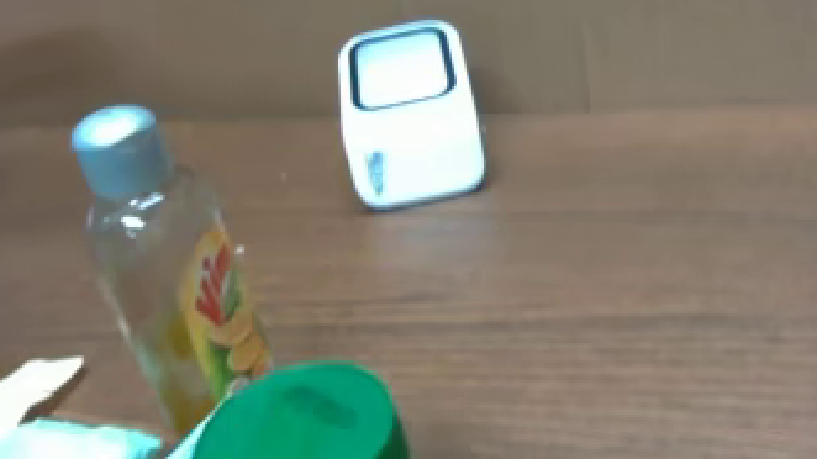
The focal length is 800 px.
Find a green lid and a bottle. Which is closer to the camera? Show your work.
Green lid: at (299, 455), depth ≈ 24.2 cm
Bottle: at (166, 262), depth ≈ 30.1 cm
Depths: 24.2 < 30.1
Closer: green lid
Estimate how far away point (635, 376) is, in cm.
36.5
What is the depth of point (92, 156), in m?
0.283
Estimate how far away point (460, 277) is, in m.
0.462
